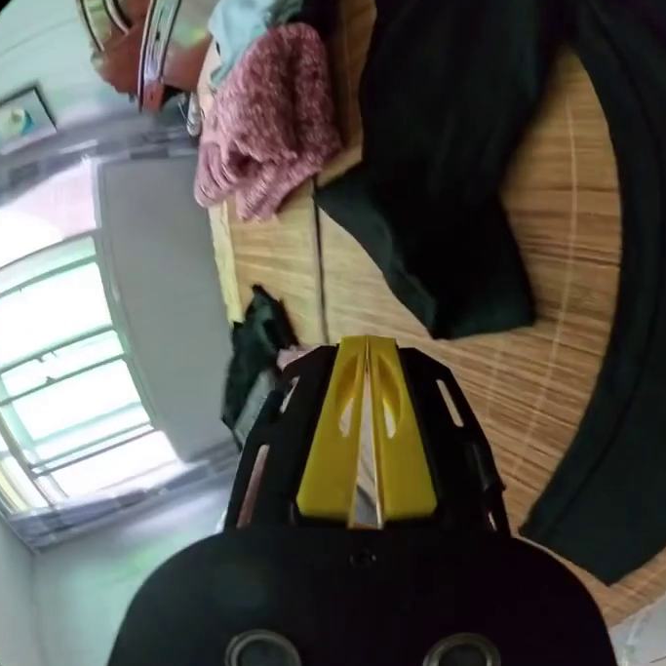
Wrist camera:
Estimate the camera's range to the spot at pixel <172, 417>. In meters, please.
2.400 m
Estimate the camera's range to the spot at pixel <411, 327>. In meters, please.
0.403 m
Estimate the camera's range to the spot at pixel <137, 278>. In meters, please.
1.919 m
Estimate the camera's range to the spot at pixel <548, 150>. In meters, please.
0.176 m
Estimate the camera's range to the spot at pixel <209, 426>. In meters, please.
2.620 m
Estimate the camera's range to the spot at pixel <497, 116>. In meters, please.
0.195 m
